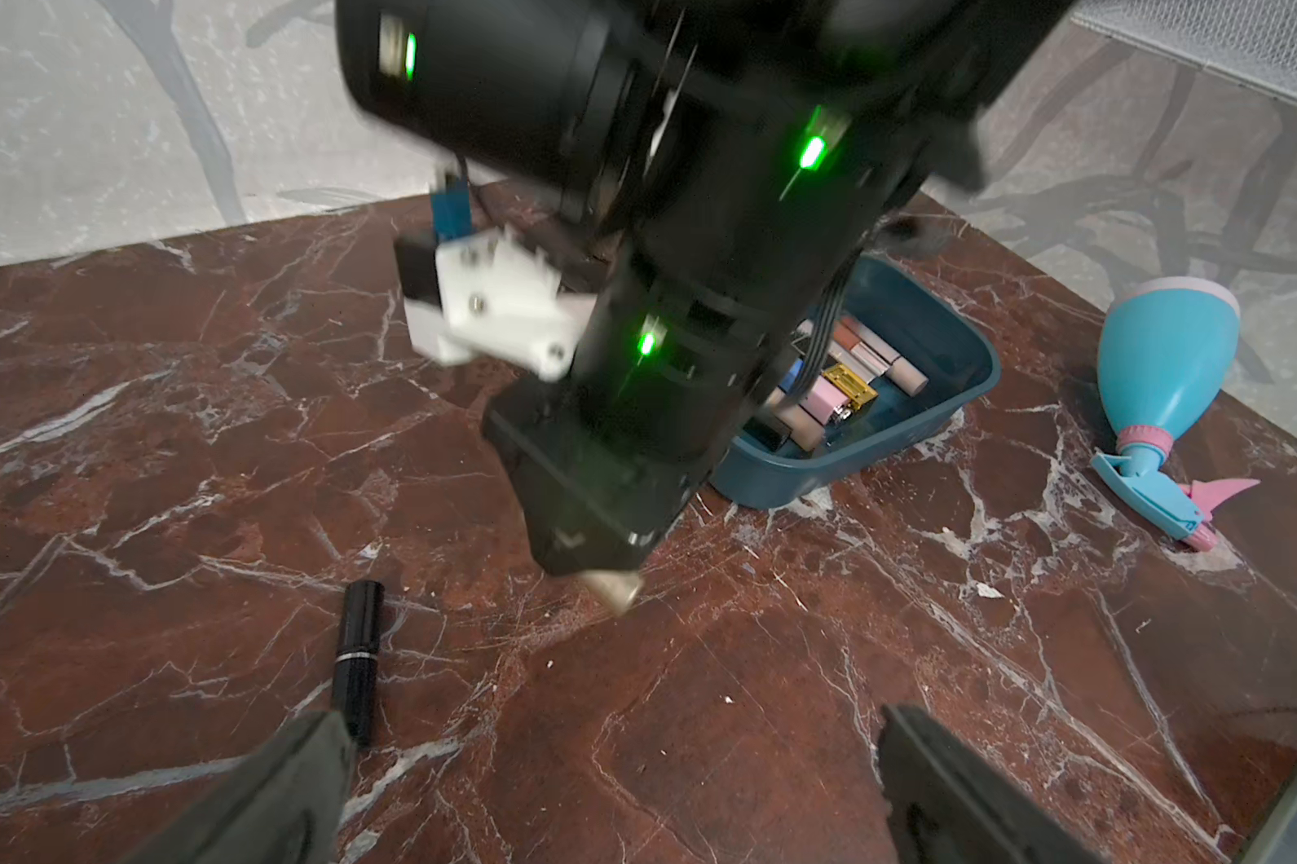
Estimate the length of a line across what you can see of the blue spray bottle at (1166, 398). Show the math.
Physical size ≈ 21.1 cm
Opposite edges: (1154, 280), (1182, 540)
Apparent size = √((1182 − 1154)² + (540 − 280)²) = 262 px
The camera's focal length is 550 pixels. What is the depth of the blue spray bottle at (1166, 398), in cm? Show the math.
Distance = focal length × physical size / apparent size = 550 × 21.1 / 262 = 44.3 cm
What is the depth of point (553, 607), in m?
0.316
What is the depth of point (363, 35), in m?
0.107
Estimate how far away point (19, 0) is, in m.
0.379
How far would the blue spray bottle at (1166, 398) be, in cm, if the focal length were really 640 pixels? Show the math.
Distance = focal length × physical size / apparent size = 640 × 21.1 / 262 = 51.5 cm
